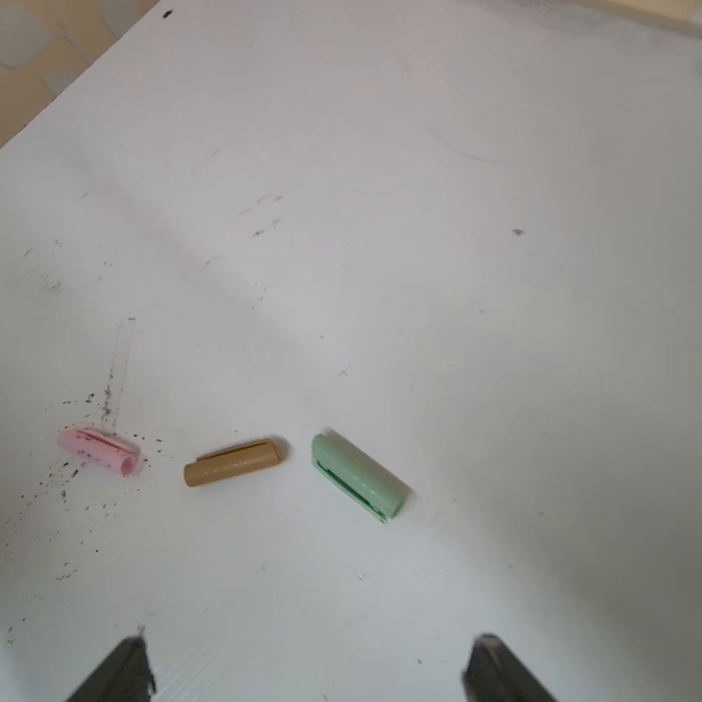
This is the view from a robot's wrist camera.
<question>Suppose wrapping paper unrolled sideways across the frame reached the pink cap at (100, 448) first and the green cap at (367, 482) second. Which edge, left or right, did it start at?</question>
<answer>Left</answer>
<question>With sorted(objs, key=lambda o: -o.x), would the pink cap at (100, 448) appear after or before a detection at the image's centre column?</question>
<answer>After</answer>
